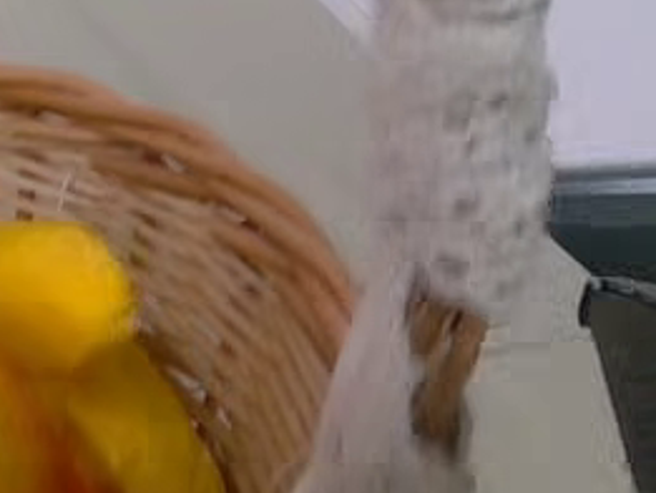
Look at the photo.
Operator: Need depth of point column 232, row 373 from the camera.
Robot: 8.7 inches
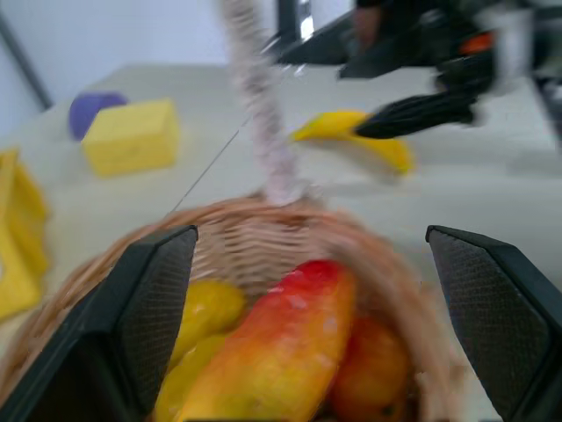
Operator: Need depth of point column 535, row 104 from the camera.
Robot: 18.5 inches
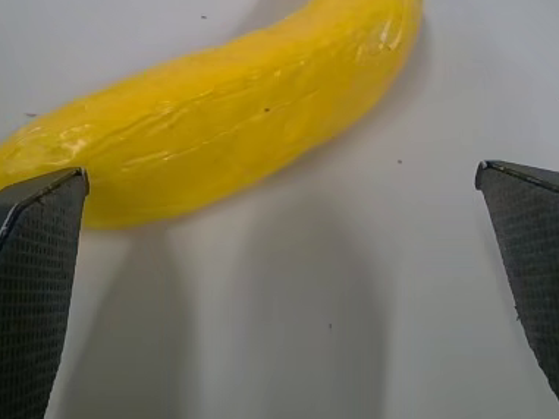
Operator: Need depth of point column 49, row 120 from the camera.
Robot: 4.0 inches
